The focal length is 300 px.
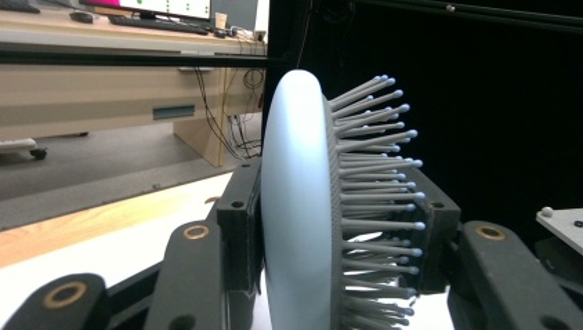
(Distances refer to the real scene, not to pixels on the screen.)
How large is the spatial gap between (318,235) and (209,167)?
1802 mm

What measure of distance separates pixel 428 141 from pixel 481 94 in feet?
0.864

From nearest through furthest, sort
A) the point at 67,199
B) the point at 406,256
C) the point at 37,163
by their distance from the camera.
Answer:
the point at 406,256, the point at 67,199, the point at 37,163

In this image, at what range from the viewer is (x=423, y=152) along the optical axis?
1.262 m

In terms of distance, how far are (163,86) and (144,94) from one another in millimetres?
95

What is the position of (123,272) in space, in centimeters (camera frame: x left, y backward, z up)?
(19.6, -34.7, -12.5)

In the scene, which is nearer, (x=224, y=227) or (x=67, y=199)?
(x=224, y=227)

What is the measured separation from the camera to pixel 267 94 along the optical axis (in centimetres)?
147.9

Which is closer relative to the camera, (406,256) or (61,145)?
(406,256)

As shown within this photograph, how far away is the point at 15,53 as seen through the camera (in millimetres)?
779

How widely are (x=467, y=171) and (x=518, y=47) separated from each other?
1.473 feet

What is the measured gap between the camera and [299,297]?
72 mm

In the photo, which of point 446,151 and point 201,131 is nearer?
point 446,151

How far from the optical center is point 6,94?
3.452 feet

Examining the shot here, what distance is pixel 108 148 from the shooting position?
180.0 centimetres

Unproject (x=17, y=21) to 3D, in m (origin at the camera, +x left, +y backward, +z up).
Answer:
(0.920, -1.004, 0.482)

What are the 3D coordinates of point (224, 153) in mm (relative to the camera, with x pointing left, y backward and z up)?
(409, -1831, 68)

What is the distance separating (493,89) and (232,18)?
4821 mm

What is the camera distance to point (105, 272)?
34.3 cm

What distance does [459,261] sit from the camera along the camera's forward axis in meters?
0.073

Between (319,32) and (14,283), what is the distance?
140.6 centimetres

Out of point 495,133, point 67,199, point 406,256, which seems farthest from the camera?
point 67,199

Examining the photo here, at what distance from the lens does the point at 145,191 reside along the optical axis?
4.939 feet
